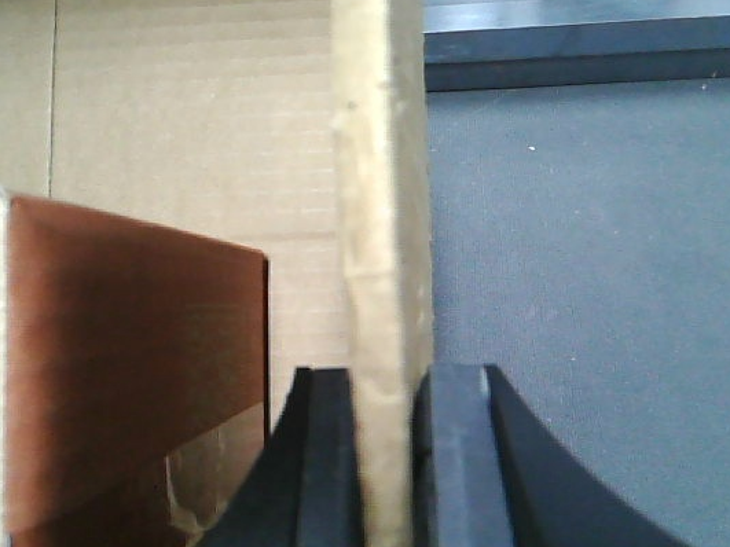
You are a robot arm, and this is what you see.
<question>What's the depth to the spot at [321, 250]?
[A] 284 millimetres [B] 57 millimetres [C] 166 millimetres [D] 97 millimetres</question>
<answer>A</answer>
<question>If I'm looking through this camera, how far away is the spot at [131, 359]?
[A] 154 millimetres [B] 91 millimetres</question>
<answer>A</answer>
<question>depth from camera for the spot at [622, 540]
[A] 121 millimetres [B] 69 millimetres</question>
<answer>B</answer>
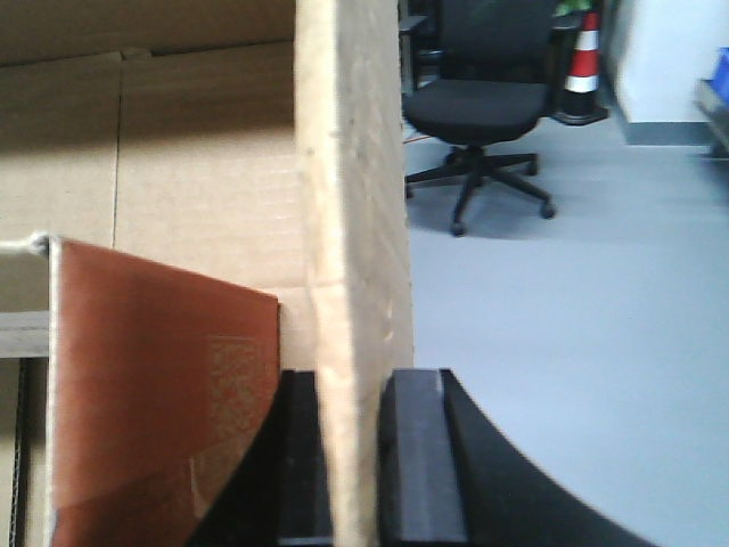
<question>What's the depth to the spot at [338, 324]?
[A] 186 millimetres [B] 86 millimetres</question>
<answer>B</answer>
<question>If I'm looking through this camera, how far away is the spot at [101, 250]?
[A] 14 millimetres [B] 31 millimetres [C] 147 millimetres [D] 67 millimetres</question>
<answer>C</answer>
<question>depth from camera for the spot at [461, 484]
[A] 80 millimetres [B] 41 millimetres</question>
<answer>A</answer>
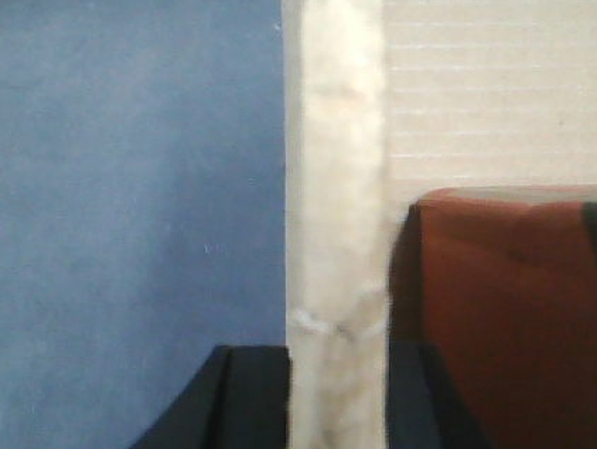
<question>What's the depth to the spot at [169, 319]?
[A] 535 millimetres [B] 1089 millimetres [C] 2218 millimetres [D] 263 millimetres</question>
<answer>A</answer>
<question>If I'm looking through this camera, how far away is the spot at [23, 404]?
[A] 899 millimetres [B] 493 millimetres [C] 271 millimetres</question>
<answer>B</answer>
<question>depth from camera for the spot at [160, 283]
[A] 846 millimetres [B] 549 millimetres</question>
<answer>B</answer>
